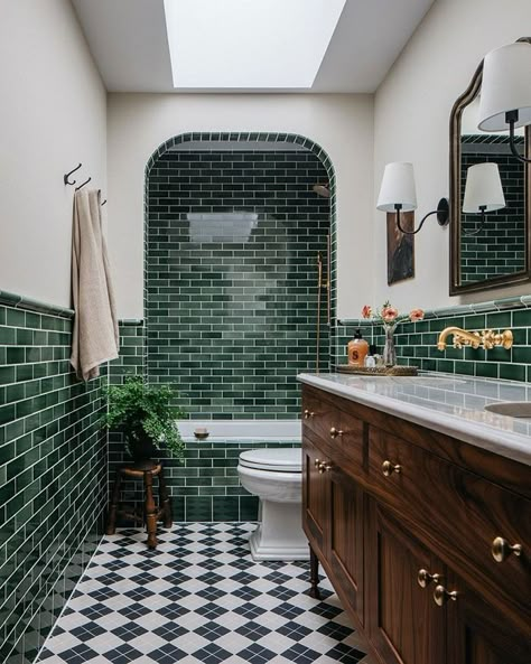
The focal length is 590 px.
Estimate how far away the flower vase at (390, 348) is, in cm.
258.4
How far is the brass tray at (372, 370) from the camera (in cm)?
244.9
